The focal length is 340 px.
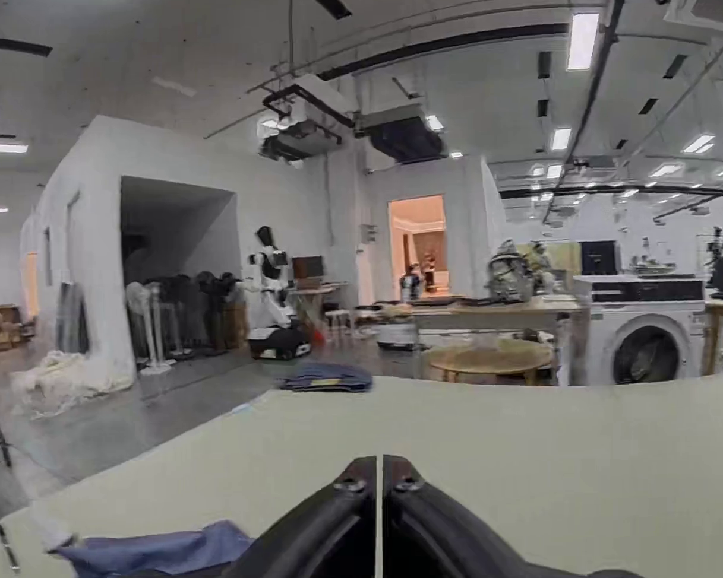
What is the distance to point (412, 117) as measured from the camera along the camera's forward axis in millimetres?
4968

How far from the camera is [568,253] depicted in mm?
6688

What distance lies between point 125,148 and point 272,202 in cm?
273.1

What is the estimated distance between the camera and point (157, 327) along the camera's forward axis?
369.5 cm

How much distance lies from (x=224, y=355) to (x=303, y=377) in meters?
3.65

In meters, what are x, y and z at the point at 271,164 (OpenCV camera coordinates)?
(-1.607, -2.233, 5.656)

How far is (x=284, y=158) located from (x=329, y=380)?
20.500ft

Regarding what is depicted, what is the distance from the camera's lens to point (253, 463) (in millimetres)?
583

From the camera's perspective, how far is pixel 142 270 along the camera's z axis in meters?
5.40

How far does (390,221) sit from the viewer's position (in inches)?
269.30

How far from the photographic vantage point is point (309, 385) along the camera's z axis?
0.98 meters

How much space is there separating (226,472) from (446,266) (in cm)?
635.3

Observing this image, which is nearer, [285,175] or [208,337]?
[208,337]

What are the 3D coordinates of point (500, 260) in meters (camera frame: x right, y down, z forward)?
(0.724, -0.157, 1.669)

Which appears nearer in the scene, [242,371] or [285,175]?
[242,371]

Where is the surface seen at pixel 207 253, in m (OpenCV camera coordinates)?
(-2.537, -0.605, 5.225)

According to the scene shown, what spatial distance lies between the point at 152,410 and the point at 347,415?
2408 millimetres

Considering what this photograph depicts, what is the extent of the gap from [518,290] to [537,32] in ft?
11.53

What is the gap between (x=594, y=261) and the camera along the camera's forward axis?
6.60m

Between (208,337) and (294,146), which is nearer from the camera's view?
(208,337)

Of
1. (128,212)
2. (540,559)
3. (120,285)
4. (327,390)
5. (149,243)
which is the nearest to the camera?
(540,559)

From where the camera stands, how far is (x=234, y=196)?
16.131 ft

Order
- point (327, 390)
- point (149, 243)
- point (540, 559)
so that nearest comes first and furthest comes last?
point (540, 559) → point (327, 390) → point (149, 243)
